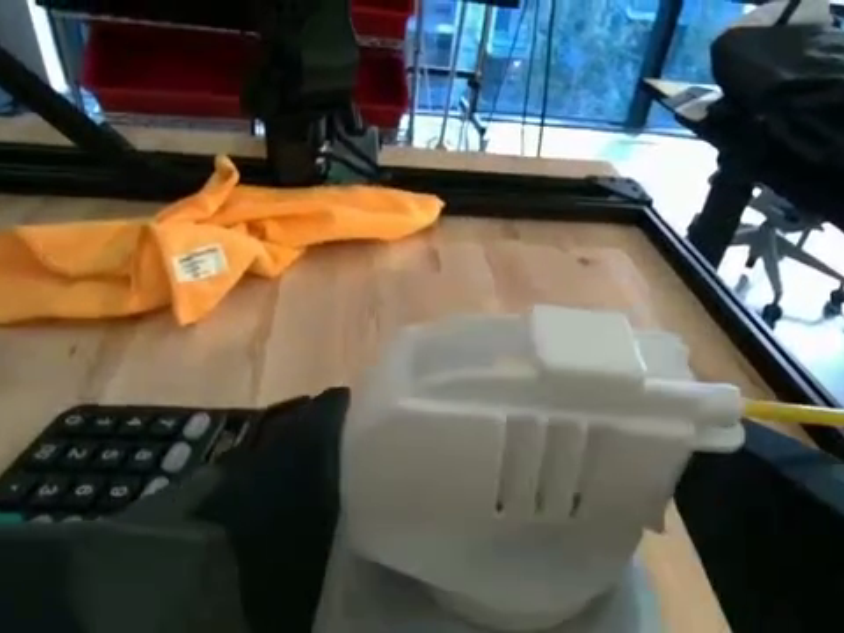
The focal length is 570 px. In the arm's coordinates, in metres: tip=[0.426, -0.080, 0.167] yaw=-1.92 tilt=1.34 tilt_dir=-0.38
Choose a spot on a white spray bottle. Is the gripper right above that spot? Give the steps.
White spray bottle: at (544, 431)
Where the gripper would land: below the image
Offset right in the image: about -0.003 m
Offset up in the image: about -0.024 m (as if seen from straight overhead; perspective puts the point's pixel above the landing spot)
Image right, in the arm's axes = (cos(yaw), sin(yaw)) = (cos(-1.92), sin(-1.92)) = (-0.342, -0.940)
Image up, in the arm's axes = (-sin(yaw), cos(yaw)) = (0.940, -0.342)
Move = offset right * image right + offset up * image up = -0.003 * (-0.342, -0.940) + (-0.024) * (0.940, -0.342) = (-0.022, 0.011) m
Goal = tip + move = (0.426, -0.080) + (-0.022, 0.011) = (0.404, -0.069) m
Distance to move = sqrt((-0.022)^2 + 0.011^2) = 0.025 m
Lined up (within 0.02 m)? 0.025 >= 0.02, so no
